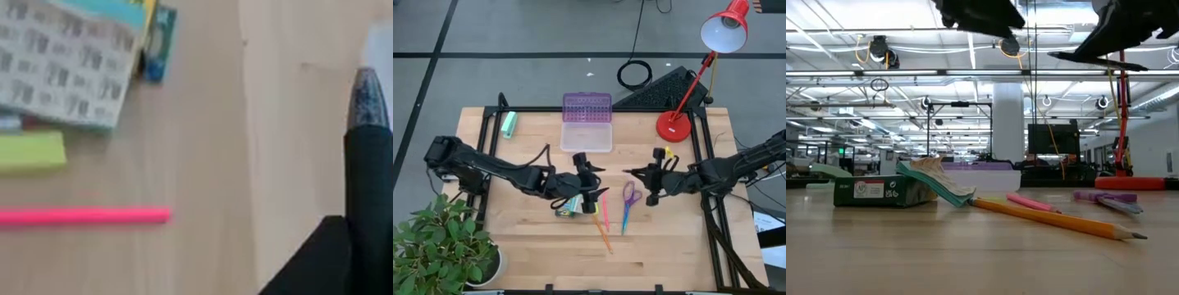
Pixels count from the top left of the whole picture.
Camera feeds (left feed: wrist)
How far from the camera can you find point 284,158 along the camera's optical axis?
0.358 meters

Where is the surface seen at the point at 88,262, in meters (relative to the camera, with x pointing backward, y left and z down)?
(-0.288, 0.052, 0.058)

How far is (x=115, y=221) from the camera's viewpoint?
0.303m

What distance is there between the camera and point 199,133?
349 mm

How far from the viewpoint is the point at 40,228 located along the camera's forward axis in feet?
0.957

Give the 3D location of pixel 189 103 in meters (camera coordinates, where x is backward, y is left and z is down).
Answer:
(-0.359, 0.003, -0.028)

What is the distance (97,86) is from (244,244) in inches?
4.82

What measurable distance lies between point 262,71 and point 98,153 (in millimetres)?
137

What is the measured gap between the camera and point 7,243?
0.930 feet

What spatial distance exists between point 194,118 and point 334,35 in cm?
16.2

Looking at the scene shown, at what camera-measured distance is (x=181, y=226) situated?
0.312 meters

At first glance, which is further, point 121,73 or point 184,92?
point 184,92

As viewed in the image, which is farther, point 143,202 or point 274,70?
point 274,70

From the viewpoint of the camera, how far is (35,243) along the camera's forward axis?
11.30 inches

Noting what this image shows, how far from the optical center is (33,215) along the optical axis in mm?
290

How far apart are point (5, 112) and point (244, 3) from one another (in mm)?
197

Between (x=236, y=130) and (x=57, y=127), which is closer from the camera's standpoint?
(x=57, y=127)
